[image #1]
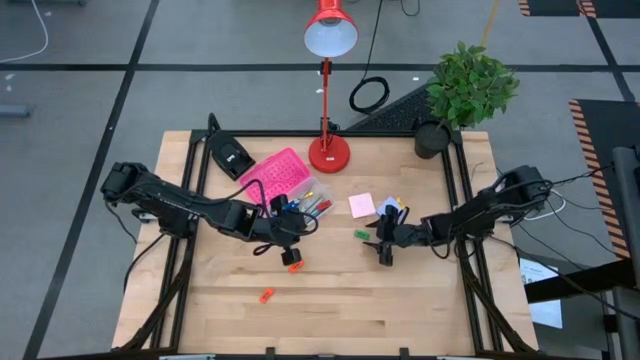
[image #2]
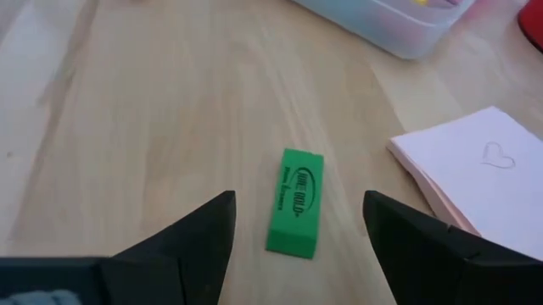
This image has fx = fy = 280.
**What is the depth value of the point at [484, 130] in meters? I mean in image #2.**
0.150

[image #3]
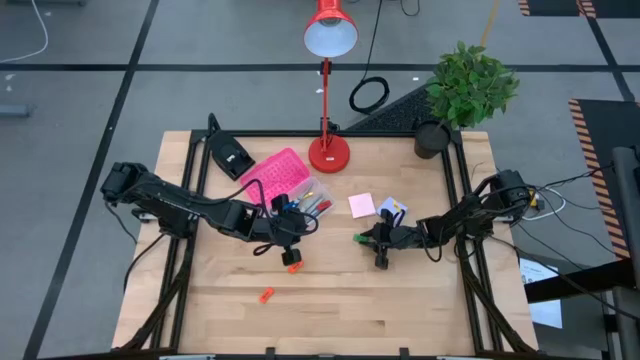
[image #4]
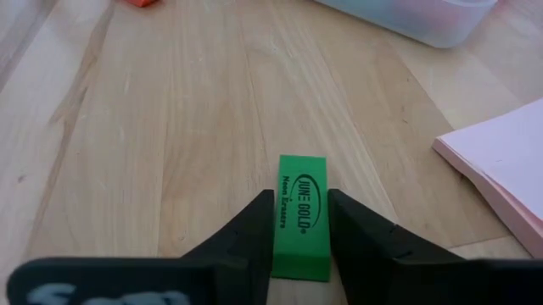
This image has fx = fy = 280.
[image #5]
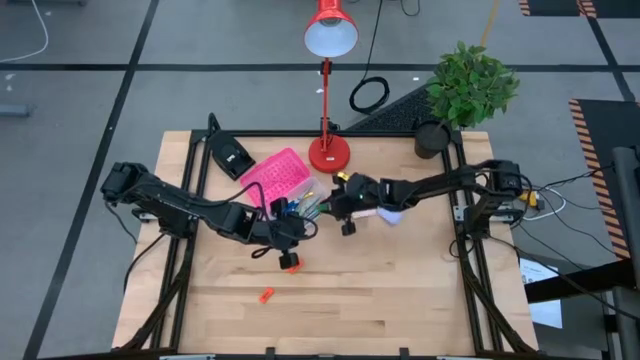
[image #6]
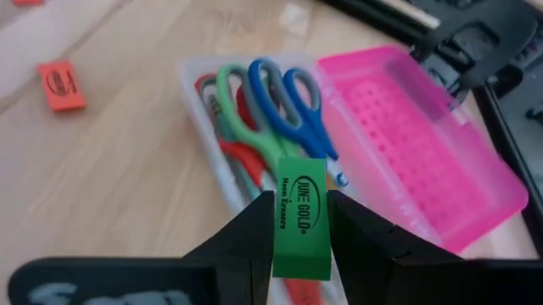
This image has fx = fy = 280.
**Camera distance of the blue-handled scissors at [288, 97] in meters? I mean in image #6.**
0.217

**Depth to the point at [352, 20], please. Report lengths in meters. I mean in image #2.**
0.195

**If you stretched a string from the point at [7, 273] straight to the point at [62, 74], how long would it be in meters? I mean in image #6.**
0.135

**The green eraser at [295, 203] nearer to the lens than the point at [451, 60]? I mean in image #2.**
Yes

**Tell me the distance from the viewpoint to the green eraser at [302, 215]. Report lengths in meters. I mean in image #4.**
0.093

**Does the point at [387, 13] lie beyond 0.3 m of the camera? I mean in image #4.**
No

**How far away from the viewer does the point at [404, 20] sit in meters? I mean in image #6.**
0.452

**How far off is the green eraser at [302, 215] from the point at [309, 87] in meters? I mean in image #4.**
0.070

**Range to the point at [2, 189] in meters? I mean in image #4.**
0.099

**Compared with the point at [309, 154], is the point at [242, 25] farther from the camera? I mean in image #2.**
Yes

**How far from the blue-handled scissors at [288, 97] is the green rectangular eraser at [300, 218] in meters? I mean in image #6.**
0.137

